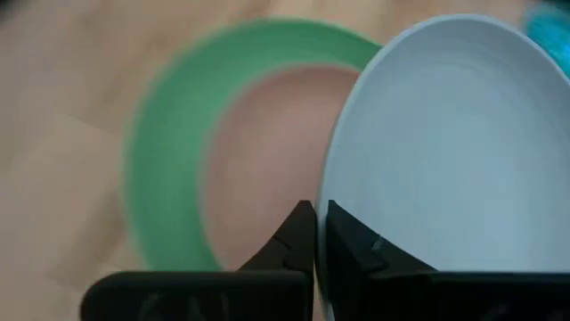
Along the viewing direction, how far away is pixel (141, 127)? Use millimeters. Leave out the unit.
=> 185
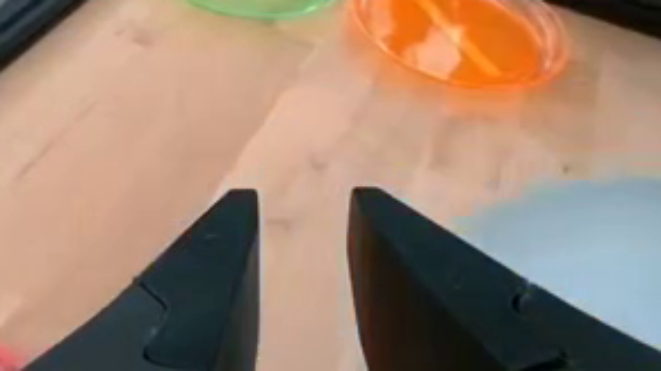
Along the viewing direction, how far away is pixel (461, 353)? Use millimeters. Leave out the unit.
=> 70
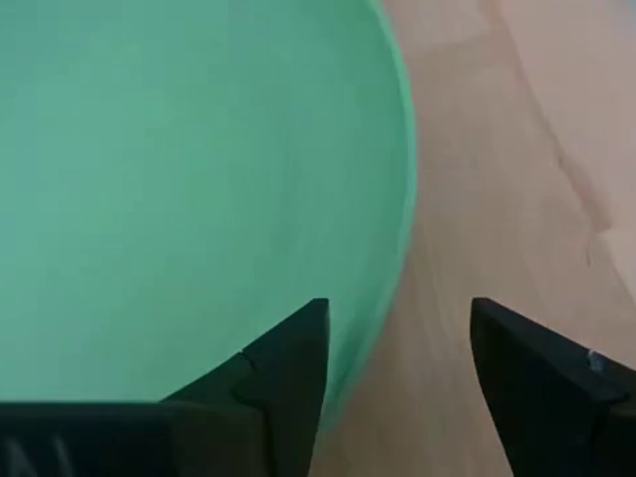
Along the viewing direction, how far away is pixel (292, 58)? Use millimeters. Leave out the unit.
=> 171
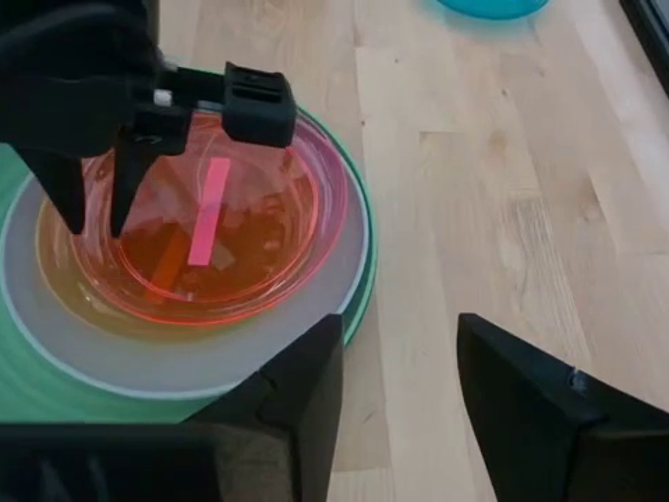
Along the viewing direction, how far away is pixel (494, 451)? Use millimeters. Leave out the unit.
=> 82
